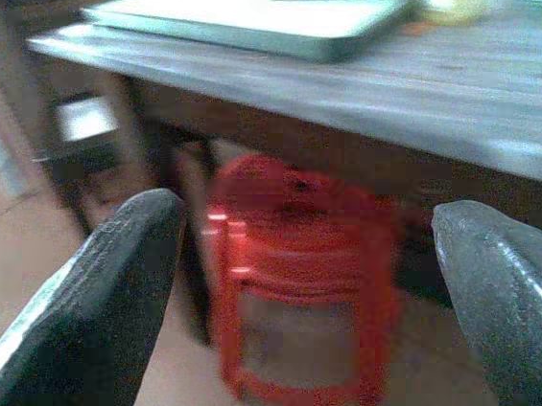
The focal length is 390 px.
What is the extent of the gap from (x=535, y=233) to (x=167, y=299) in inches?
3.03

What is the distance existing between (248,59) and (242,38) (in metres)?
0.033

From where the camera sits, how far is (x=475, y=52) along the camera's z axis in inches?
12.48

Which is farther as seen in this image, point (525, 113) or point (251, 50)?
point (251, 50)

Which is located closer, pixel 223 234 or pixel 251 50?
pixel 251 50

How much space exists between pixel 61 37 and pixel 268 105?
12.60 inches

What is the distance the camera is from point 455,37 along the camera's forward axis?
34.7cm

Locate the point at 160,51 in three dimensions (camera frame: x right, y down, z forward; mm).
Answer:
(-108, -149, 374)

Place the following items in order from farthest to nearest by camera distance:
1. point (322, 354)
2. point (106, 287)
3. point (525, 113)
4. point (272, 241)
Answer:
1. point (322, 354)
2. point (272, 241)
3. point (525, 113)
4. point (106, 287)

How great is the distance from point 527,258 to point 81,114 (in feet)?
3.548

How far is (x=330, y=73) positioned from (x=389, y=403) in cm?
75.5

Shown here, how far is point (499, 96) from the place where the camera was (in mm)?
252

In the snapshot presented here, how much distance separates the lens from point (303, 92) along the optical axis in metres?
0.278

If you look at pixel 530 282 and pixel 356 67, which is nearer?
pixel 530 282

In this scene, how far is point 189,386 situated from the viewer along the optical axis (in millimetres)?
856

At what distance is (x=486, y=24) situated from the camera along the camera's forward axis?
37.2 centimetres

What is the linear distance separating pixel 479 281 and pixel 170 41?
391 millimetres

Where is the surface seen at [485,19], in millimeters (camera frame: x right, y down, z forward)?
(216, -185, 385)

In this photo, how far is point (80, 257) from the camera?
0.067 m

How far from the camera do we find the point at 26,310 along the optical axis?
0.059 m

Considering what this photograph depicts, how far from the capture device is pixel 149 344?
0.256 feet

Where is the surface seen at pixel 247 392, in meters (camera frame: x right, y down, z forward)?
(-0.052, 0.402, 0.839)

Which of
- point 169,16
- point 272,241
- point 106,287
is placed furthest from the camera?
point 272,241
